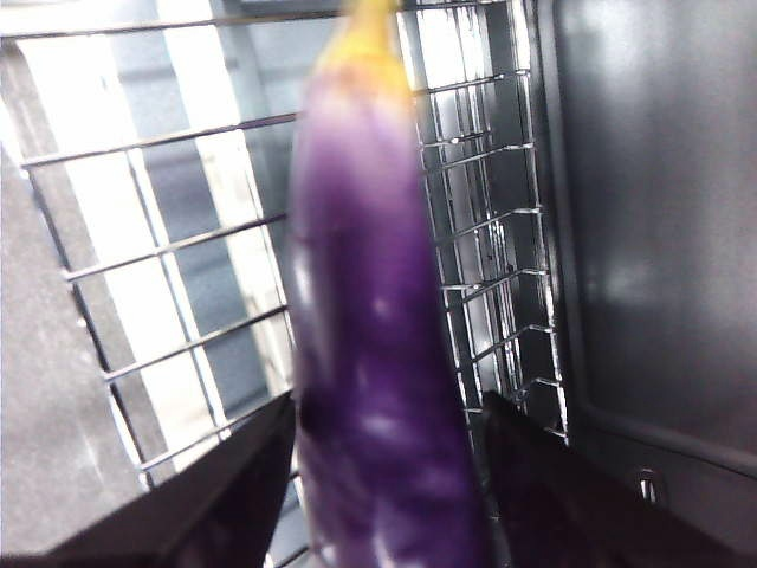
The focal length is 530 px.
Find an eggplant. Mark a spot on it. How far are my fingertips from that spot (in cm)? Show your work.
Where the fingertips would meet: at (392, 410), depth ≈ 12.3 cm
Eggplant: at (390, 479), depth ≈ 11.1 cm
Forward = object depth - fingertip depth = 11.1 - 12.3 = -1.2 cm
Right of the fingertips ≈ 0.0 cm
Down from the fingertips ≈ 1.1 cm
Straight-line distance = √(forward² + right² + down²) = √((-1.2)² + 0.0² + 1.1²) = 1.6 cm
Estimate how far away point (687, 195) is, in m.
0.214
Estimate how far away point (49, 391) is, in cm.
17.0
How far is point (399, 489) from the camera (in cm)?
11.1
